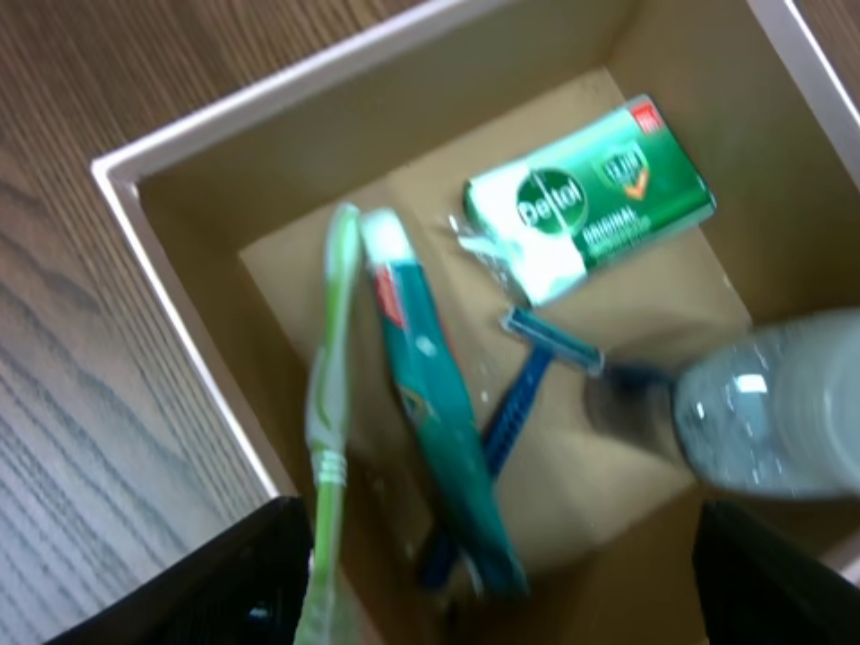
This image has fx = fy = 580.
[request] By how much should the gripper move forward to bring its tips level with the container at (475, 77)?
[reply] 0.147 m.
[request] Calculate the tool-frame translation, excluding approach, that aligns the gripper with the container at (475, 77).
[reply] Left by 0.007 m and up by 0.064 m.
